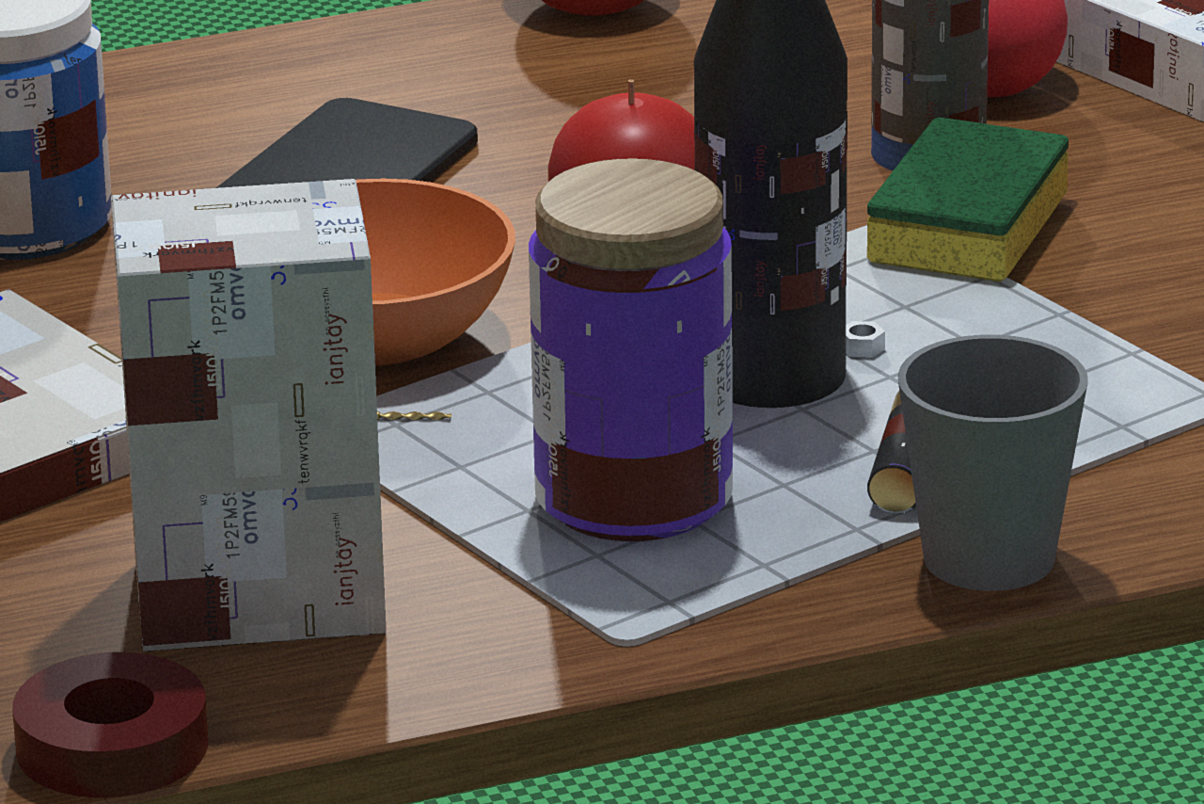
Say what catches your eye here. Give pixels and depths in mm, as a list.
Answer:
- sponge [967, 199]: 2171 mm
- nut [864, 339]: 2101 mm

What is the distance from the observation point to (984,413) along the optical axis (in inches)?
77.39

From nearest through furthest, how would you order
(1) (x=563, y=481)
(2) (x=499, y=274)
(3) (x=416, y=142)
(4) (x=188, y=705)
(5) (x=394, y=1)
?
(4) (x=188, y=705), (1) (x=563, y=481), (2) (x=499, y=274), (3) (x=416, y=142), (5) (x=394, y=1)

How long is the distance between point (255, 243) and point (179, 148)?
0.451m

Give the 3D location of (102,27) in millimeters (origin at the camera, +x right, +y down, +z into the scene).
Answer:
(-450, -336, 4675)

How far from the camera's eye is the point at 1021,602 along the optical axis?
1.933 meters

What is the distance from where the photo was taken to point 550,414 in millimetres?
1959

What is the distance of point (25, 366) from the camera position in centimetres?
207.2

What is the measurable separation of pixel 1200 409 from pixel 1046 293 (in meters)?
0.122

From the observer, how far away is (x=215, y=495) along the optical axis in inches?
74.20

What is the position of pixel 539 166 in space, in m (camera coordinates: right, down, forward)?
(-0.027, -0.103, 2.279)

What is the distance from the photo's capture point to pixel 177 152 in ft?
7.539

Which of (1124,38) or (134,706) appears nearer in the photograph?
(134,706)

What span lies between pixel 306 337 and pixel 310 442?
0.043 m

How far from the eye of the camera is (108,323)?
84.67 inches

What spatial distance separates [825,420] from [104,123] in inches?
14.11

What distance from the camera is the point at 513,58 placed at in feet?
7.817

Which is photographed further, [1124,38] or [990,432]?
[1124,38]
